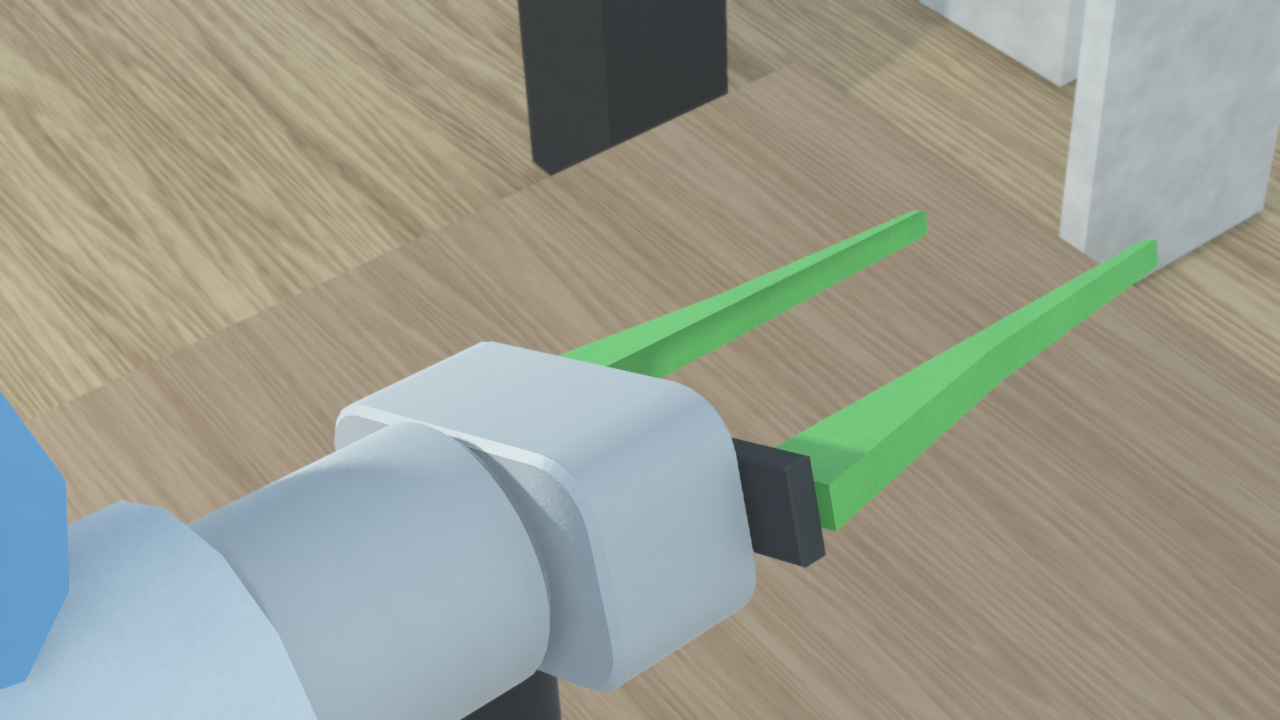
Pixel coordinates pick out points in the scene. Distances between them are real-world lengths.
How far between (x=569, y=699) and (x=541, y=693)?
144mm

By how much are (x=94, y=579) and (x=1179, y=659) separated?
0.472 m

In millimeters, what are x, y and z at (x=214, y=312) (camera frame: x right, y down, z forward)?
(-426, -48, 2097)

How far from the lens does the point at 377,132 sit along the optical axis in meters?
2.318

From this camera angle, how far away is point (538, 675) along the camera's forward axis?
0.539 metres

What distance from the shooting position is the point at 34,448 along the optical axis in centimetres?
26.0

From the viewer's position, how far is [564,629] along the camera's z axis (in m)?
0.342

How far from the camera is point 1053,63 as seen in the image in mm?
2313

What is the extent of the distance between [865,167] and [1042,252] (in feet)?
0.298

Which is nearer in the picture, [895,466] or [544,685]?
[895,466]

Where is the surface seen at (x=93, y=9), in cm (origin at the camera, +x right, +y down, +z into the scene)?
(-66.2, -42.4, 253.6)

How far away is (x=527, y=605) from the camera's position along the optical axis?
0.333m

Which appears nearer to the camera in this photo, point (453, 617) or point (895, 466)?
point (453, 617)

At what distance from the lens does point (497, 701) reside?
530 millimetres

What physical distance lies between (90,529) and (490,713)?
235 mm

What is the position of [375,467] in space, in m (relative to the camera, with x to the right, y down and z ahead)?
(-0.042, 0.017, 0.332)

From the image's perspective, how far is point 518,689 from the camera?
1.748 ft

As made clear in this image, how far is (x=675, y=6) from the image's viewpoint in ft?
6.712

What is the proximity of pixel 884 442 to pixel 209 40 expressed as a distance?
7.291ft

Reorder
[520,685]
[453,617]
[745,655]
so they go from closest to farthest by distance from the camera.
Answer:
[453,617], [520,685], [745,655]

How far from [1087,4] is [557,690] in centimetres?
138.7

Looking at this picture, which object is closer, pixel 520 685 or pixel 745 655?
pixel 520 685

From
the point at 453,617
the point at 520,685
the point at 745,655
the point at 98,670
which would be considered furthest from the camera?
the point at 745,655
